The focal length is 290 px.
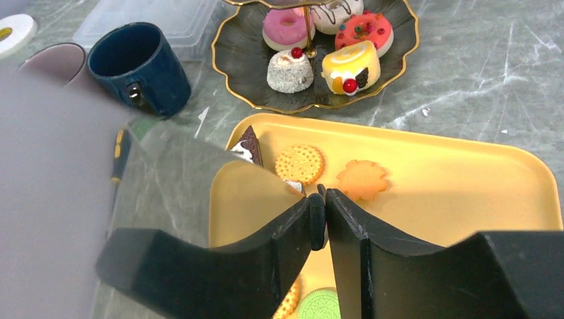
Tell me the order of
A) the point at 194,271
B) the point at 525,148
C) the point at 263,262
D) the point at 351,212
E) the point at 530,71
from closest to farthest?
the point at 194,271
the point at 263,262
the point at 351,212
the point at 525,148
the point at 530,71

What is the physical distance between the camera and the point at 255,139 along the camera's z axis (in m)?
0.299

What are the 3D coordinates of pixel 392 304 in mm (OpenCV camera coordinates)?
(22, 31, 61)

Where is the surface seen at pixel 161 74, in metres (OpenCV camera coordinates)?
(-0.141, -0.094, 0.324)

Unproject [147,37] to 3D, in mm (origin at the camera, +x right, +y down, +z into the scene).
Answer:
(-170, -146, 347)

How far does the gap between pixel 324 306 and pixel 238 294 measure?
7.78 inches

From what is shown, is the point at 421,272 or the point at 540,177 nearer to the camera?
the point at 421,272

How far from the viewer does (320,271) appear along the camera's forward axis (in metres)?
0.249

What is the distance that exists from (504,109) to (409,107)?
3.74 inches

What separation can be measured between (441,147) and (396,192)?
68 millimetres

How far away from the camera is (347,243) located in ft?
0.290

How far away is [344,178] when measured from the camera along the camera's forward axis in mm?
279

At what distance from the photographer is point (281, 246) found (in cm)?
8.4

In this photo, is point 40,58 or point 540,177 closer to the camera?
point 540,177

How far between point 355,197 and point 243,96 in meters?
0.163

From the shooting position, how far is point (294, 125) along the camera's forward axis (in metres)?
0.328

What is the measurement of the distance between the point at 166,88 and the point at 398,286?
0.342 meters

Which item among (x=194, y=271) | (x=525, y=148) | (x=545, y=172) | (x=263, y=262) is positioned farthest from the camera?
(x=525, y=148)

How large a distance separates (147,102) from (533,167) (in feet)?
1.243

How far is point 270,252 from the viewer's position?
0.075m

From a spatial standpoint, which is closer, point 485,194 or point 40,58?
point 485,194

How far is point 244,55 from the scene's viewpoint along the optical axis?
37.8 cm

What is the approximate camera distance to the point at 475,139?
0.290 metres
